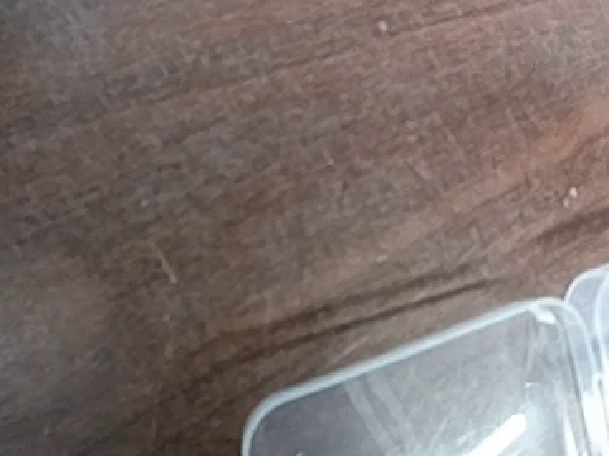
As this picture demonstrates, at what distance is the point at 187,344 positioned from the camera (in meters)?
0.097

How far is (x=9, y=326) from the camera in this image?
93 millimetres

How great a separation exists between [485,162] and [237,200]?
49 millimetres

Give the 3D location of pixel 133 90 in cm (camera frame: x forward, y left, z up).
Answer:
(10.0, 3.2, 2.7)

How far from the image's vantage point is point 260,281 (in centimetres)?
9.9

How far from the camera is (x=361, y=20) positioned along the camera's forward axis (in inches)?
4.21

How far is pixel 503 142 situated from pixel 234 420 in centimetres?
7.6

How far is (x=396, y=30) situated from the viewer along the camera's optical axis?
0.108 metres

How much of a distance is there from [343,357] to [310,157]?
0.037 meters

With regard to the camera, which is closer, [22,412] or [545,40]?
[22,412]

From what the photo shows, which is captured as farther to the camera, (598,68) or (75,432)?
(598,68)

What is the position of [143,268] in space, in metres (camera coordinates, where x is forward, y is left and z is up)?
(0.097, 0.029, -0.007)

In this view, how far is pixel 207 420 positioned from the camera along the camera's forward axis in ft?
0.314

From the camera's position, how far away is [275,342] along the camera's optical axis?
9.9 cm

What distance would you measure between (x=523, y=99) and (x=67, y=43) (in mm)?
93

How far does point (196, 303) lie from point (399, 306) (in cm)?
3.7

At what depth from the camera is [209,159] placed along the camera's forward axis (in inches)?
3.96

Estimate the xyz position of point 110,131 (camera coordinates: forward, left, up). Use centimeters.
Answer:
(9.9, 3.6, 1.9)

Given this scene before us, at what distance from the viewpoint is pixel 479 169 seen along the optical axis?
0.351ft
